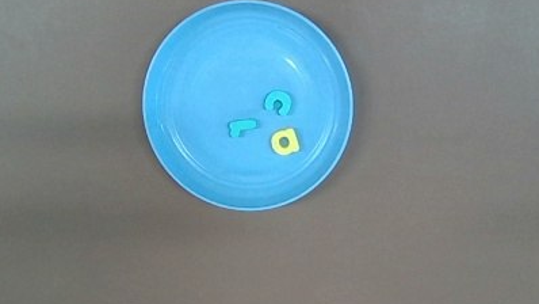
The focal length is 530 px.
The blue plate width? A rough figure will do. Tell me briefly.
I'd estimate 20 centimetres.
